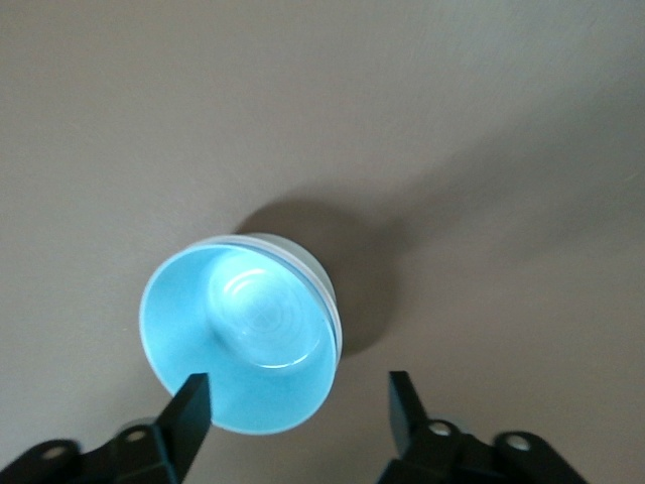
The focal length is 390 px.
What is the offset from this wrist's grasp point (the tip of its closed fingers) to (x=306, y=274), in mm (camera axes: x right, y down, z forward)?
(1, -44, 40)

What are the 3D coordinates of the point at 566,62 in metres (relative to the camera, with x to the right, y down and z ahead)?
(0.122, -0.091, 0.194)

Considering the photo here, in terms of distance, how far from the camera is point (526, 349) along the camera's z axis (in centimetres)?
24.3

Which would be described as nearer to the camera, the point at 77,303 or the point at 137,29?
the point at 137,29

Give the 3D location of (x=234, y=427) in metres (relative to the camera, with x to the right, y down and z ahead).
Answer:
(-0.053, 0.106, 0.225)

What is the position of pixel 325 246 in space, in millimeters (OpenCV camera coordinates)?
(0, 2, 247)

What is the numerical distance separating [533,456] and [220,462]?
0.949 ft

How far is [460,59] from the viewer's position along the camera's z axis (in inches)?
7.99

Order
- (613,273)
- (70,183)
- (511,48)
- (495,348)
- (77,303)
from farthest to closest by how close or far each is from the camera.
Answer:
(77,303) > (70,183) > (495,348) > (613,273) > (511,48)

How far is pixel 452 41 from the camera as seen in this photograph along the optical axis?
0.201 metres

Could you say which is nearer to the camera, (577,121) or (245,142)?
(577,121)

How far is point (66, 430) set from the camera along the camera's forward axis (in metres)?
0.341

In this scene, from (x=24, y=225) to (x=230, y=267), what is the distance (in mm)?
170

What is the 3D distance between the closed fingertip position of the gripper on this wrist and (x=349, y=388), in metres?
0.123

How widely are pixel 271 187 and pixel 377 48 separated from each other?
3.88 inches

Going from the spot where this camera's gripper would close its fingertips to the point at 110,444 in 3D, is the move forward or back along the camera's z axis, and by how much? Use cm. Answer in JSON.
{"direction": "back", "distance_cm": 5.5}

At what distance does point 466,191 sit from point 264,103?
127mm

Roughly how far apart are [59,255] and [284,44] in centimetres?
22.3

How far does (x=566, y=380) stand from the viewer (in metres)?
0.243

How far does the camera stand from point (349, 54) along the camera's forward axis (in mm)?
212

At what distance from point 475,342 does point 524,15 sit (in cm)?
18.5

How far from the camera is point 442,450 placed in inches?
3.96

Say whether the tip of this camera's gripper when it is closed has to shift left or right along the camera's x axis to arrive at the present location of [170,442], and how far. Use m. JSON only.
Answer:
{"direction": "left", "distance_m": 0.036}

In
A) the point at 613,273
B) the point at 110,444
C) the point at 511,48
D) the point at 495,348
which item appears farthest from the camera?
the point at 495,348

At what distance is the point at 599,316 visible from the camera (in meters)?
0.228

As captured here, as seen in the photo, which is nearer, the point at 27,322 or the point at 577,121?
the point at 577,121

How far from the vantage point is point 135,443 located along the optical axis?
0.347ft
